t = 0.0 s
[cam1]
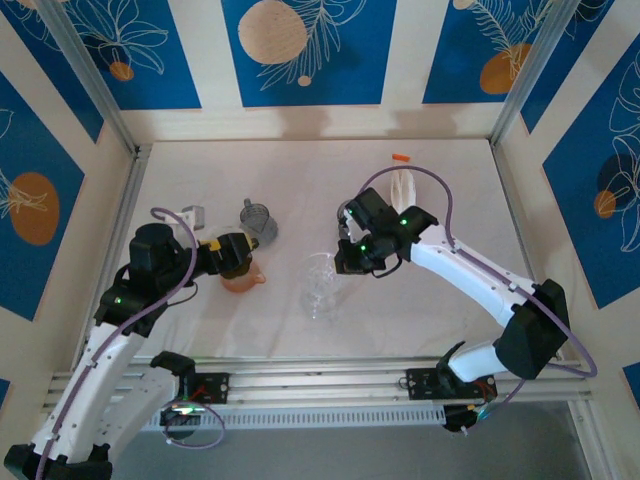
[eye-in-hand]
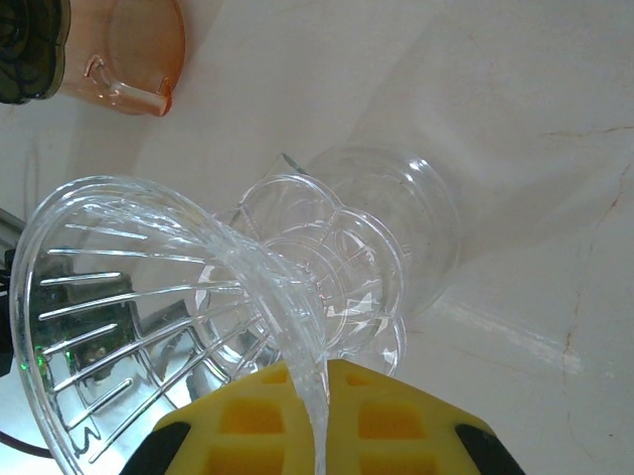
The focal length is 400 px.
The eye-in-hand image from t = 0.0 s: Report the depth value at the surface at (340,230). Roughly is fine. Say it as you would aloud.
Seven inches.
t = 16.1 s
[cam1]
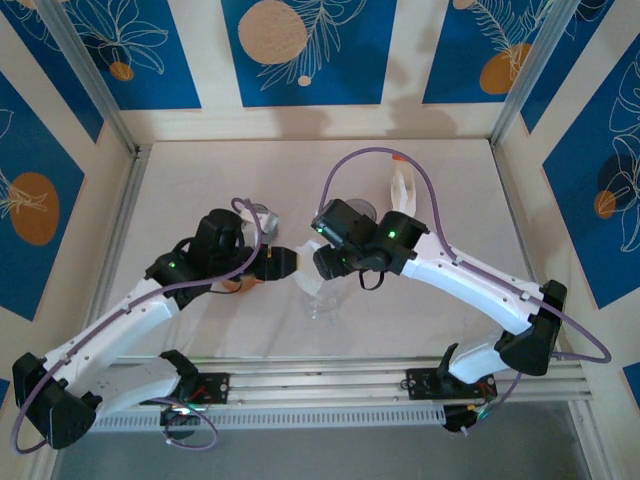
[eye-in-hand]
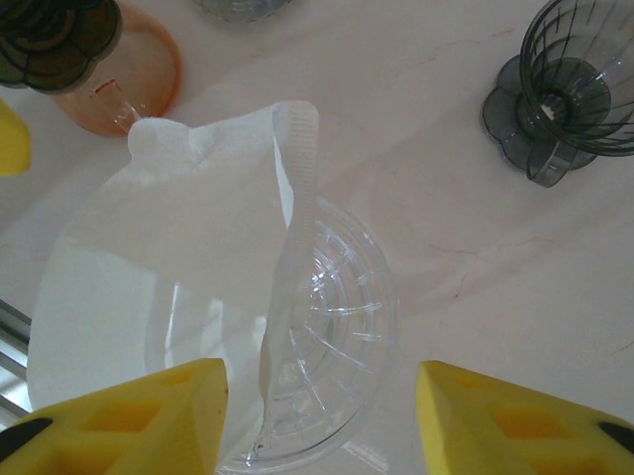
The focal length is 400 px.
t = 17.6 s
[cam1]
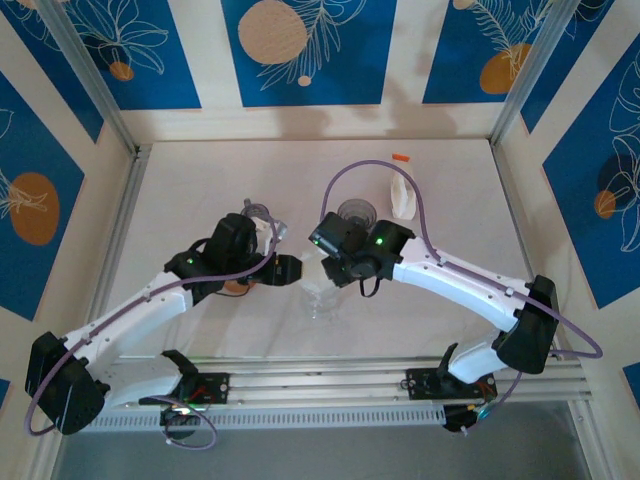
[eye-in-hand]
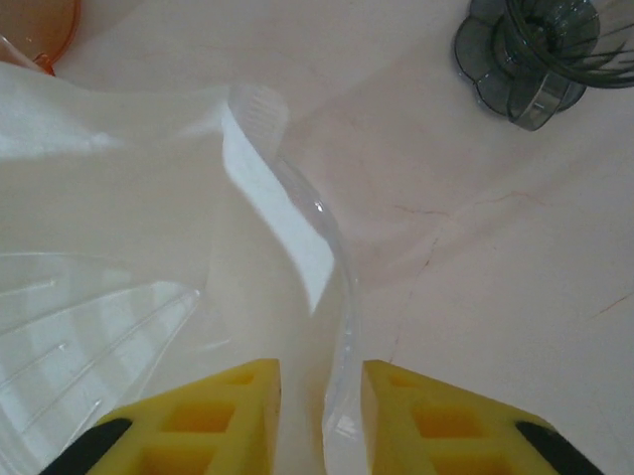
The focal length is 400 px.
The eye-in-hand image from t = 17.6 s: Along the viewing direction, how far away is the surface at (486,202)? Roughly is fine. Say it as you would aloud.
Eleven inches.
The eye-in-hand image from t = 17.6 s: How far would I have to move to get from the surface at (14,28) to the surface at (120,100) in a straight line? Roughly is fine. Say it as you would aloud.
Three inches.
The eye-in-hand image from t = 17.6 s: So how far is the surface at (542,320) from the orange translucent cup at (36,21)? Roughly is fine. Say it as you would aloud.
Fifteen inches.
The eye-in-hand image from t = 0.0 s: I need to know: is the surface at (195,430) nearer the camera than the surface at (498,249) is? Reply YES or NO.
YES.
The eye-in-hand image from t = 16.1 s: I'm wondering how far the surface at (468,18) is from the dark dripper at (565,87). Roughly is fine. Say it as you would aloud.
Four inches.
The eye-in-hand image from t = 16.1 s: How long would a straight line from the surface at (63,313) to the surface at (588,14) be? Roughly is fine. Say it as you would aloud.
Twelve inches.
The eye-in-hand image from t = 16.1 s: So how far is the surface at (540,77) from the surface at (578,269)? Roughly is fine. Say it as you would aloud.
Six inches.
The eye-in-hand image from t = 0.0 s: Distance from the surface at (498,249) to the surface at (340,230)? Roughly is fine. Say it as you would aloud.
Four inches.
